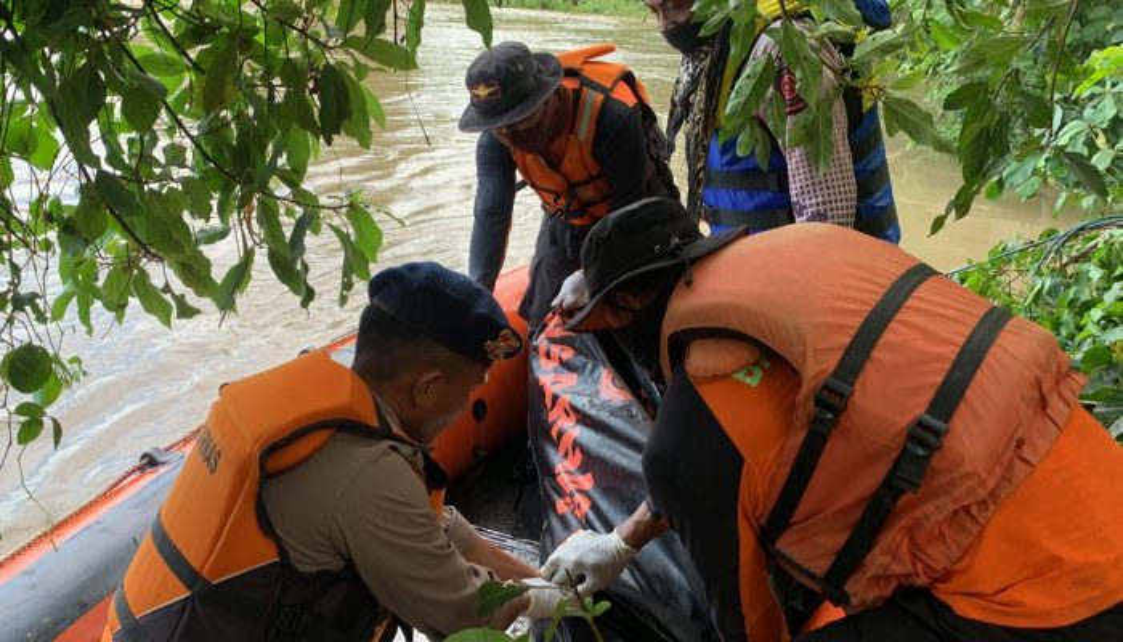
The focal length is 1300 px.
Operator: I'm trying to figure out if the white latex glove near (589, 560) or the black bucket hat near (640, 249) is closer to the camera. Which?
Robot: The black bucket hat
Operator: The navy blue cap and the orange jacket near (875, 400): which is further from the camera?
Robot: The navy blue cap
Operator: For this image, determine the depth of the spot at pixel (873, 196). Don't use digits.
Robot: Two hundred seventy-two centimetres
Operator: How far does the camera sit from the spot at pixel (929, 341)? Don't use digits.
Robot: One hundred seventy-three centimetres
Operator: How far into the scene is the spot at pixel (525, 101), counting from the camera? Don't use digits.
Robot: Two hundred ninety-three centimetres
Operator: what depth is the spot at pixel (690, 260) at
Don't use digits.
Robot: One hundred ninety-three centimetres
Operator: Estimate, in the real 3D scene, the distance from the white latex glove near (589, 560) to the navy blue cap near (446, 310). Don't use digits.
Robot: Sixty-six centimetres
